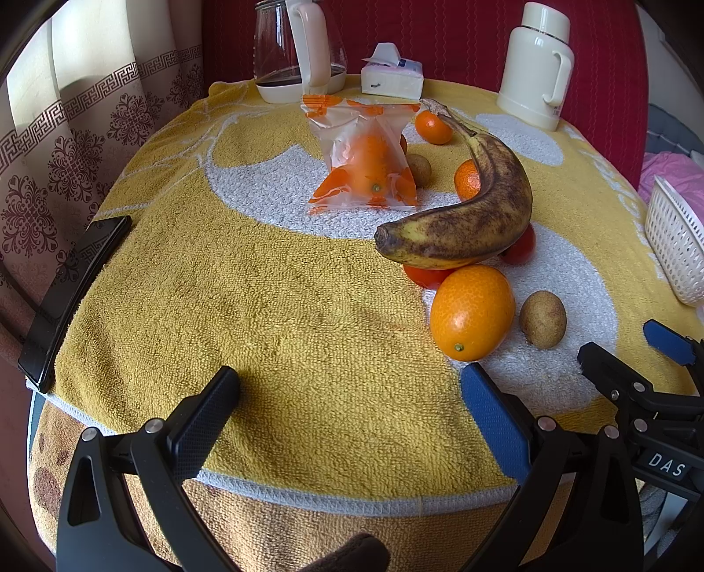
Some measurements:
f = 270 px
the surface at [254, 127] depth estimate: 26.4 centimeters
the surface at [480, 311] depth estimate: 9.5 centimeters
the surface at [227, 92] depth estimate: 33.1 centimeters
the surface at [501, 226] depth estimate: 10.3 centimeters
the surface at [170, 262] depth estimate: 15.3 centimeters
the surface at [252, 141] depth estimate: 24.5 centimeters
